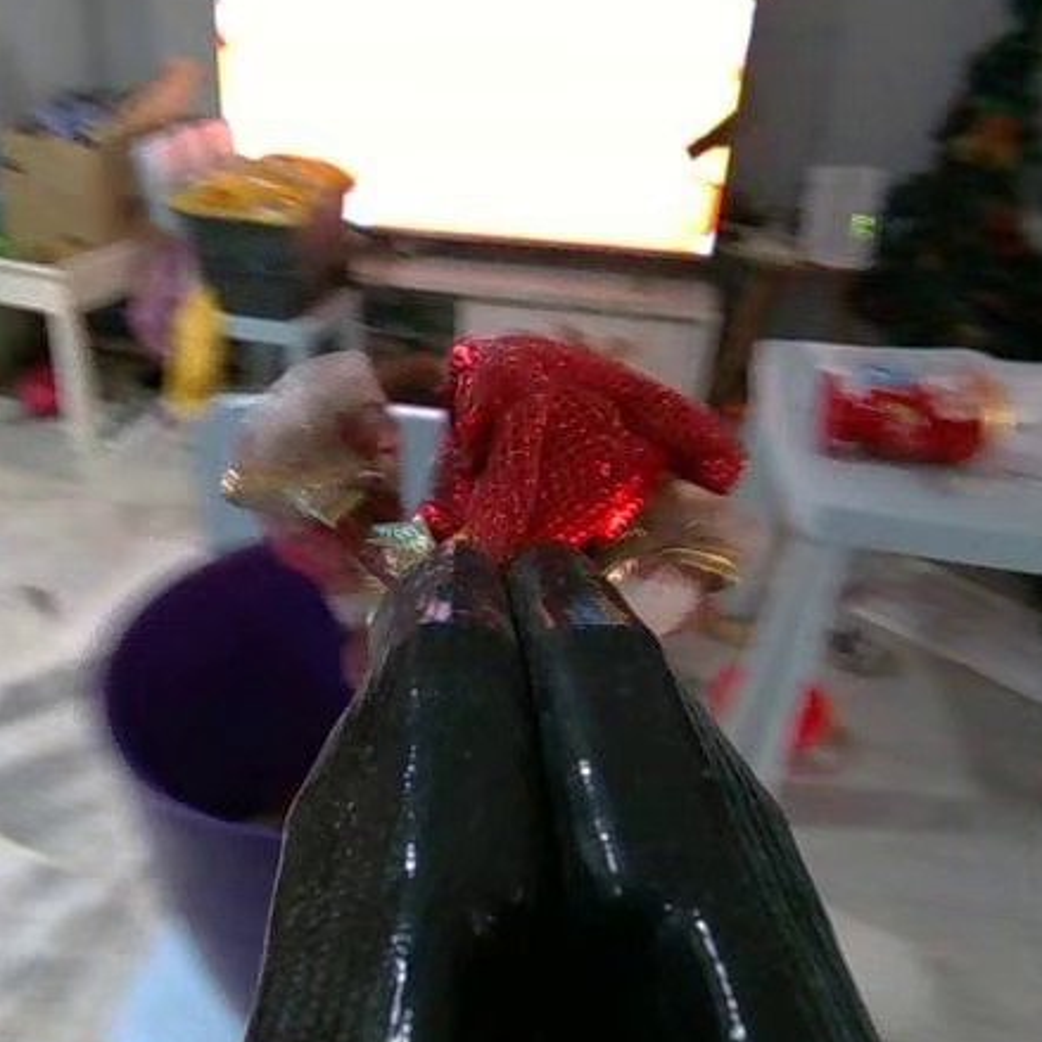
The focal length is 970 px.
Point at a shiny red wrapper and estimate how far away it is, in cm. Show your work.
Location: (570, 442)
Edge pixels: (449, 432), (733, 488)
Apparent span = √((733 - 449)² + (488 - 432)²) = 289 px
Actual span ≈ 3.7 cm
Distance = focal length × actual span / apparent span = 970 × 3.7 / 289 = 12.4 cm
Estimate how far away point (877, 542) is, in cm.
96.2
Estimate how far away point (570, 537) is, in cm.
11.7
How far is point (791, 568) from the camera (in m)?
1.026
